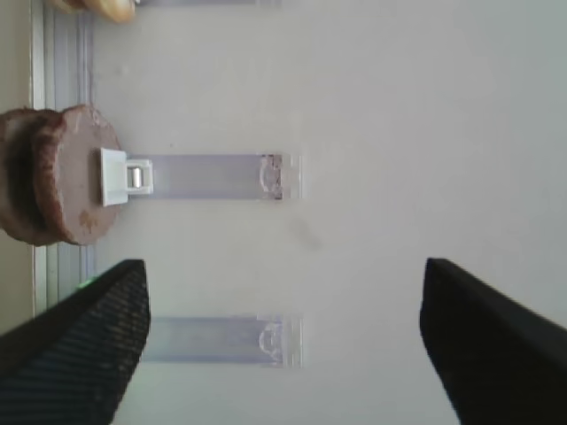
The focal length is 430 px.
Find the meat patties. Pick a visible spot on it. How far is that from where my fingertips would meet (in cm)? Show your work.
Where the fingertips would meet: pixel (284, 286), depth ≈ 12.2 cm
Meat patties: pixel (62, 177), depth ≈ 25.4 cm
Ahead = object depth − fingertip depth = 25.4 − 12.2 = 13.2 cm
Right of the fingertips ≈ -13.0 cm
Down from the fingertips ≈ -3.7 cm
Total distance = √(ahead² + right² + down²) = √(13.2² + (-13.0)² + (-3.7)²) = 18.9 cm
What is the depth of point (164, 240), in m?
0.342
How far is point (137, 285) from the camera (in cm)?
11.4
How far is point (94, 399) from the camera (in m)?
0.092
